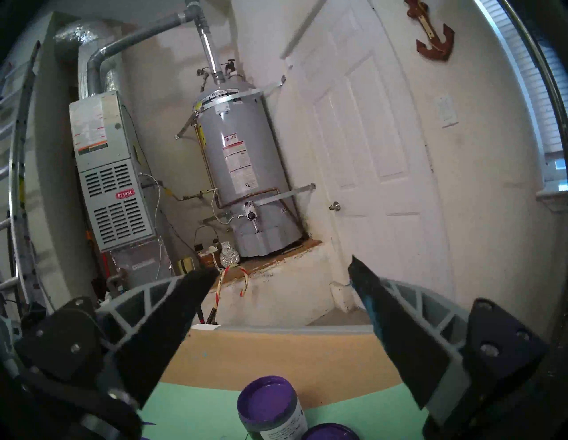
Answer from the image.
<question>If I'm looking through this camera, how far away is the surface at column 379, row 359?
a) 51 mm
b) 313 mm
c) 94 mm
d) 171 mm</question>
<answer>b) 313 mm</answer>
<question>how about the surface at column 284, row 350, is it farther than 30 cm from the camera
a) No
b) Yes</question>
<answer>b) Yes</answer>
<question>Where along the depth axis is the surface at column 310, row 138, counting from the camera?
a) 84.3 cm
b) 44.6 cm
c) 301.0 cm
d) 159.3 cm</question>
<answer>d) 159.3 cm</answer>
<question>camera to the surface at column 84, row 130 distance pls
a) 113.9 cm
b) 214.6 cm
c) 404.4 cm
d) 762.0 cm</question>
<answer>a) 113.9 cm</answer>
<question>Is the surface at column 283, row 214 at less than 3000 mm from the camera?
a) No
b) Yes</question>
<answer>b) Yes</answer>
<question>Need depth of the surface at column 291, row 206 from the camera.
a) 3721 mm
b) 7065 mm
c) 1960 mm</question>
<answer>c) 1960 mm</answer>
